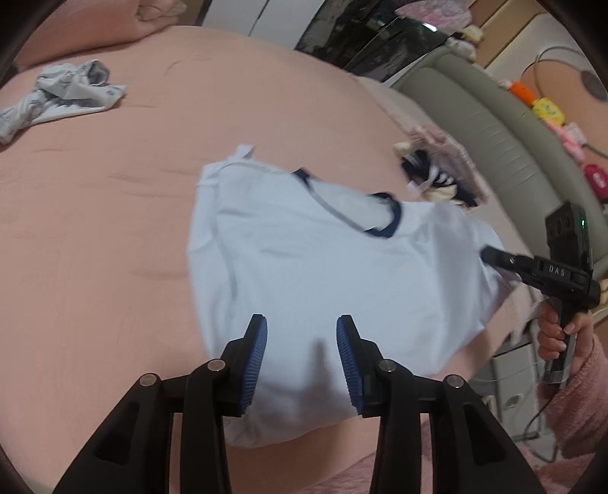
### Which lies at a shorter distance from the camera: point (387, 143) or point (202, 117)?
point (202, 117)

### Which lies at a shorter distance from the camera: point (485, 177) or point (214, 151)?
point (214, 151)

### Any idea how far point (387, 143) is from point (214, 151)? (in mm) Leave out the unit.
454

